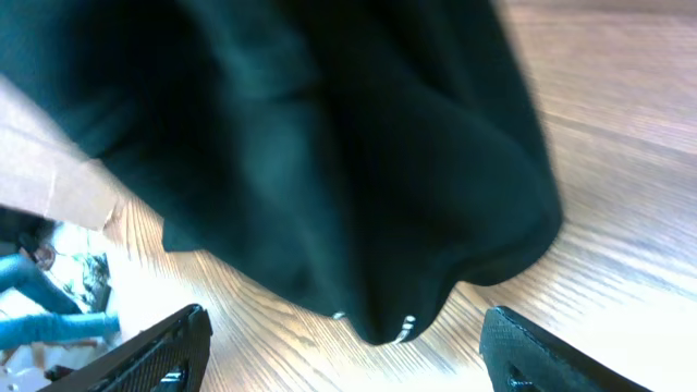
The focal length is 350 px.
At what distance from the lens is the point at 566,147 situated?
0.372m

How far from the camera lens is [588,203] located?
334mm

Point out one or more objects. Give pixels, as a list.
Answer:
- shirt [326,142]

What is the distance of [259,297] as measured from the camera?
18.92 inches

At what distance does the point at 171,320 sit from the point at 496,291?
322 millimetres

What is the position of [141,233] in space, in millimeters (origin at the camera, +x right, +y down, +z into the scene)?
(-426, 82, 732)

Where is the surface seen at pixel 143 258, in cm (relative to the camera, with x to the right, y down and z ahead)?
(-39.1, 12.4, 67.9)

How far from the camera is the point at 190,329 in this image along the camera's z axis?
0.275 ft

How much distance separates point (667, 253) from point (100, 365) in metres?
0.380

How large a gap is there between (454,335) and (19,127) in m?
0.859

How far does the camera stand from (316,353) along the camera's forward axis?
397 mm

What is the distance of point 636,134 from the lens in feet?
1.127

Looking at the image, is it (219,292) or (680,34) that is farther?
(219,292)

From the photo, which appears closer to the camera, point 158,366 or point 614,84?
point 158,366

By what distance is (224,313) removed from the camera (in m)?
0.499

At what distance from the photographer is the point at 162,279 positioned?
615mm

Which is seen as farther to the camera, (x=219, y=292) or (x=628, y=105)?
(x=219, y=292)

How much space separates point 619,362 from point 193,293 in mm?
533
